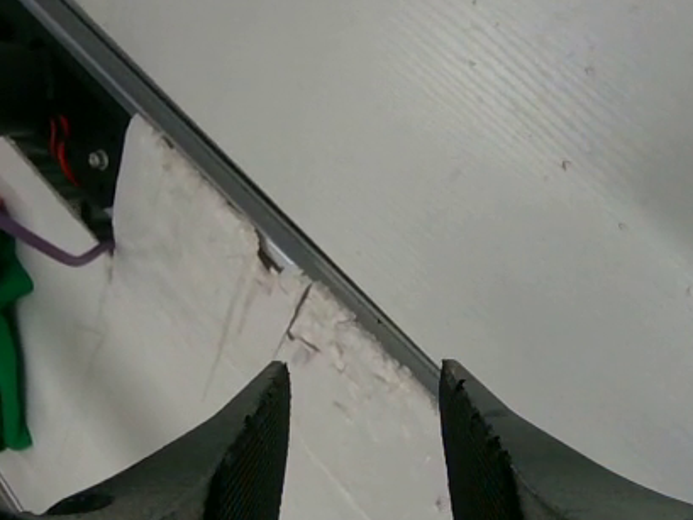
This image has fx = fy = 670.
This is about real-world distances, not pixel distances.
How far does pixel (509,441) sit from pixel (571,507)?
Answer:
2.5 cm
How much distance separates the camera from pixel (571,507)?
Answer:
7.0 cm
Let me know the depth of pixel (141,275).
Answer:
45.9 cm
Between pixel (143,278) and pixel (509,441), which is nearer the lens?
Answer:
Pixel (509,441)
